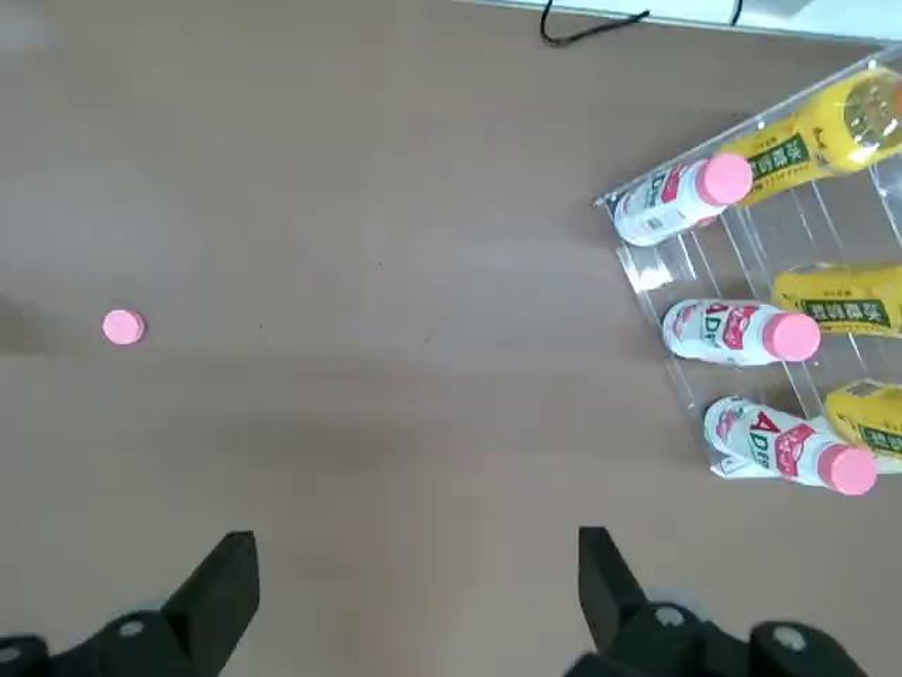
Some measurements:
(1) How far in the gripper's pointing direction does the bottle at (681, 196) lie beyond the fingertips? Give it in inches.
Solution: approx. 12.9 inches
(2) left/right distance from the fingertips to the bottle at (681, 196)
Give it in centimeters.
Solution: 20.2 centimeters right
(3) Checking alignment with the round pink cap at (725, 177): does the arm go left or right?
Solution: right
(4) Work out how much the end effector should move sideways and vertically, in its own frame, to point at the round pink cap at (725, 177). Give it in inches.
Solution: 8.8 inches right, then 6.0 inches up
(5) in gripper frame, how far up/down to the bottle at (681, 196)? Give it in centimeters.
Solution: 14.1 centimeters up
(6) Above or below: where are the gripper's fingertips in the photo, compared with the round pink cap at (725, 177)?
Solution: below
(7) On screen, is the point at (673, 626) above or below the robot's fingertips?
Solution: below
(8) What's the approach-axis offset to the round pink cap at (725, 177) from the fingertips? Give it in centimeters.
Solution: approx. 29.3 centimeters
